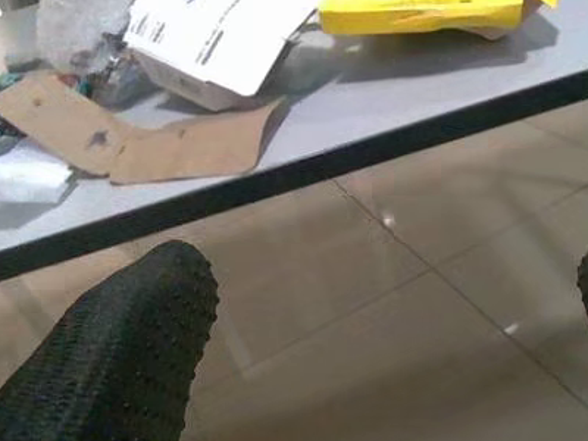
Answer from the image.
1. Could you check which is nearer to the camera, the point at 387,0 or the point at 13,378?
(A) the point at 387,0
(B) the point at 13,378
(B)
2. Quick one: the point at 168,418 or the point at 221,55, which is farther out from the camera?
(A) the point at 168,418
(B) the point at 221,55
(B)
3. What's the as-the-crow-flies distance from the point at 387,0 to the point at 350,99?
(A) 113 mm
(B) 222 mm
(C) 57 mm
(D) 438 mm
(C)
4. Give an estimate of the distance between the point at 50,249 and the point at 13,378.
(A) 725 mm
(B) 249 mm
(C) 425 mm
(B)
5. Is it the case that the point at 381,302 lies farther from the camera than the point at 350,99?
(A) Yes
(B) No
(A)
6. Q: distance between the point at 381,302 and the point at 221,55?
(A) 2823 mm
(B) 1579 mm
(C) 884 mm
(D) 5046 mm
(C)
